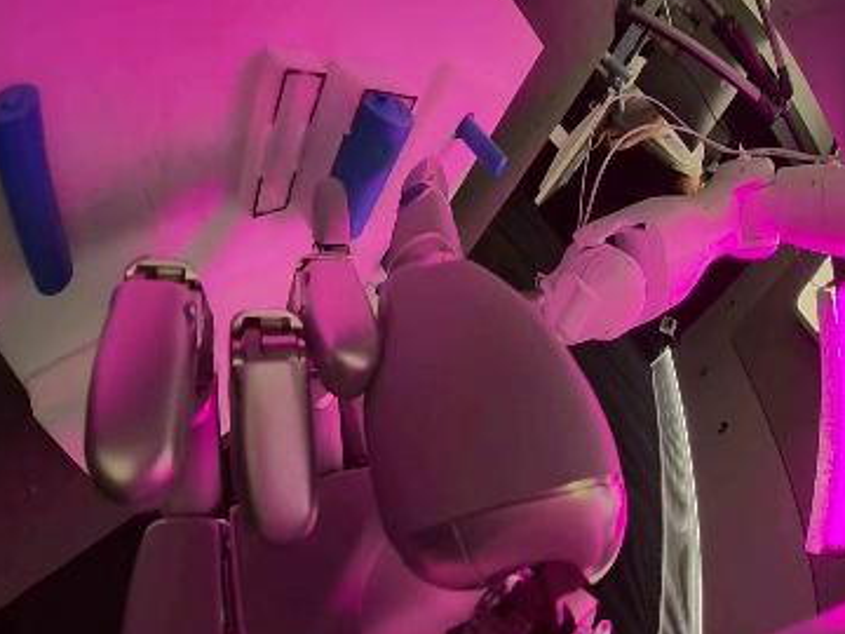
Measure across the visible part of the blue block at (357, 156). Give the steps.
True span ≈ 2.5 cm
Opposite edges: (339, 148), (390, 172)
Span in the image = √((390 − 339)² + (172 − 148)²) = 56 px
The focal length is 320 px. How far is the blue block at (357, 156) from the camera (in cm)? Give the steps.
Depth = focal length × true span ÷ span in the image = 320 × 2.5 ÷ 56 = 14.3 cm
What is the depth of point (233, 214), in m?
0.133
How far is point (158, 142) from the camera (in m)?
0.084
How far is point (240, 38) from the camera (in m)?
0.084
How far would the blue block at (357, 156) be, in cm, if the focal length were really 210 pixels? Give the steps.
Depth = focal length × true span ÷ span in the image = 210 × 2.5 ÷ 56 = 9.4 cm
